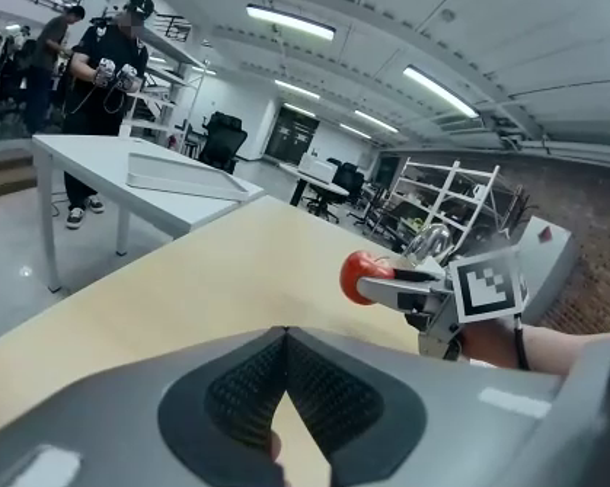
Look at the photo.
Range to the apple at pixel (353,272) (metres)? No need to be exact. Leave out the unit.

0.31

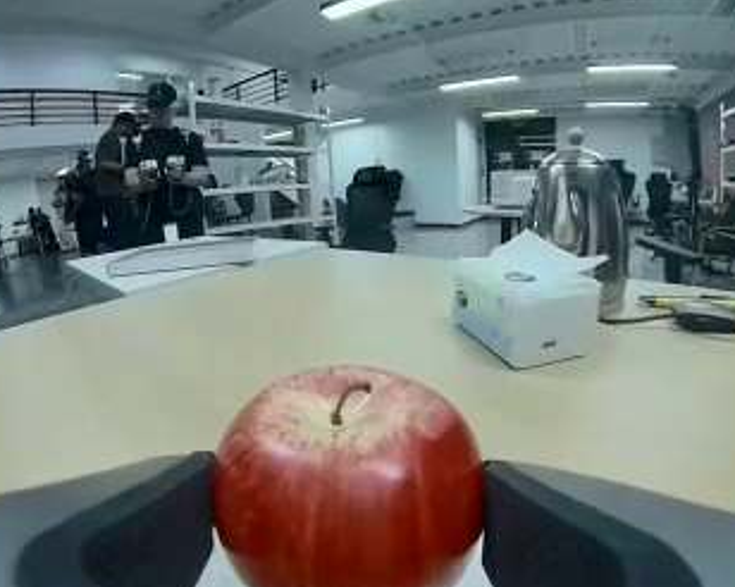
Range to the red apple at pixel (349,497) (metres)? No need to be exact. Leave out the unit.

0.07

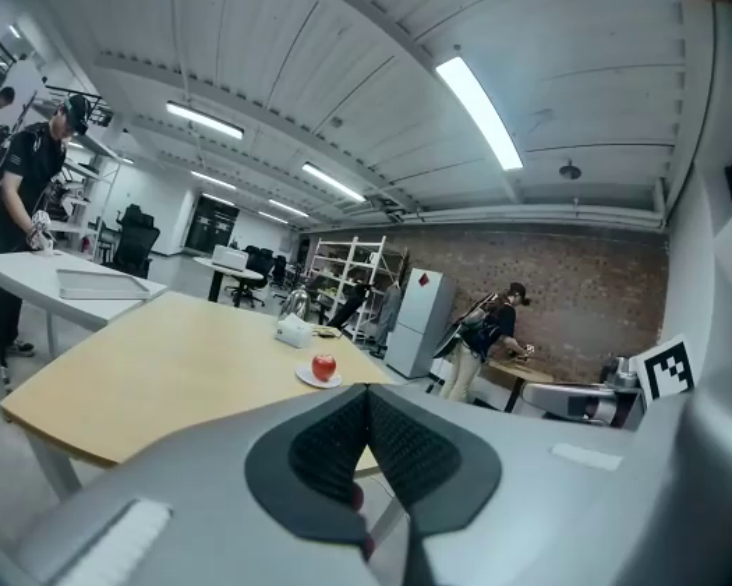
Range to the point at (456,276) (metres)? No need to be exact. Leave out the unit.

3.12

